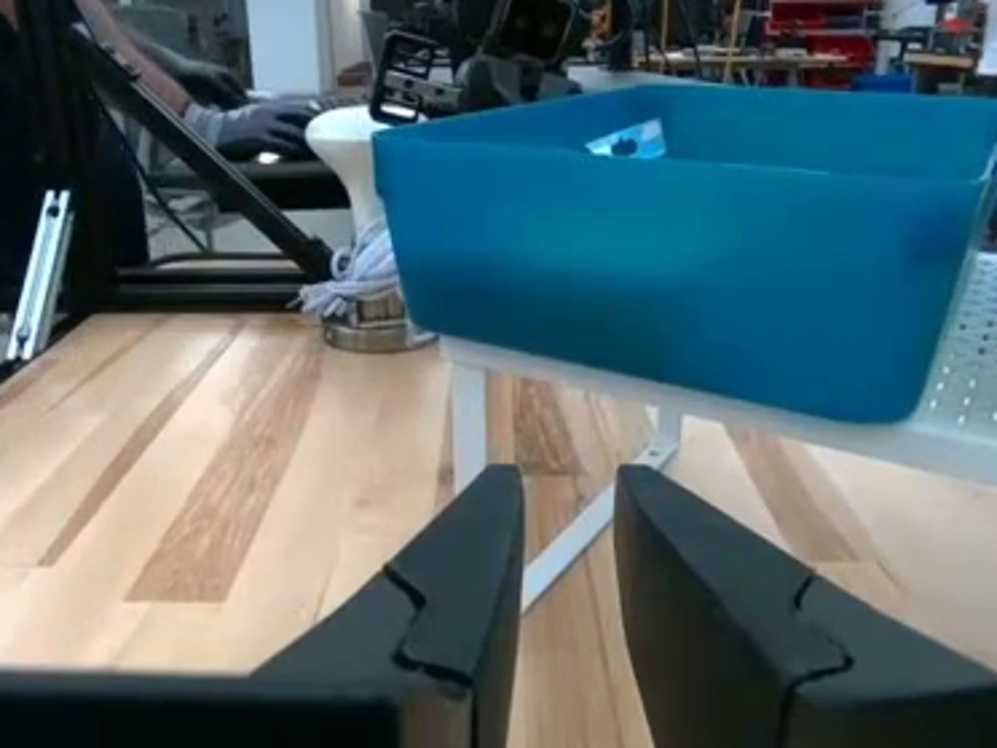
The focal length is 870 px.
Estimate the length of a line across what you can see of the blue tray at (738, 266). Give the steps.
Real span ≈ 17.1 cm
Edges: (393, 234), (966, 261)
Span in the image = sqrt((966 - 393)^2 + (261 - 234)^2) = 574 px
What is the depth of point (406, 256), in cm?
29.9
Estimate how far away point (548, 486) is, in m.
0.48
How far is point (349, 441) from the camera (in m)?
0.54
